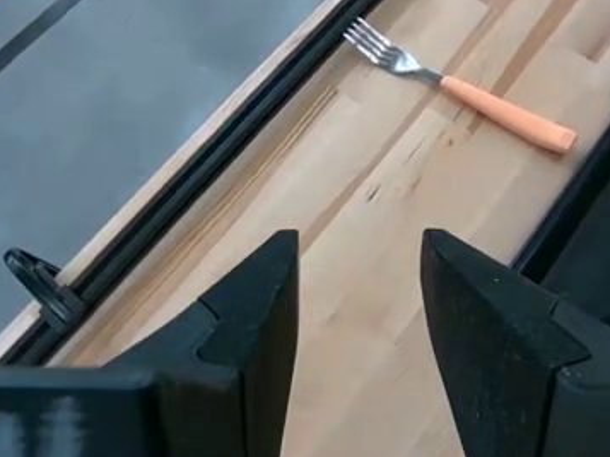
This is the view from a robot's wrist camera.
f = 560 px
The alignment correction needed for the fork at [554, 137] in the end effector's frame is 6.5 inches right and 2.7 inches down.
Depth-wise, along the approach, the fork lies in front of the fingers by 11.6 inches.
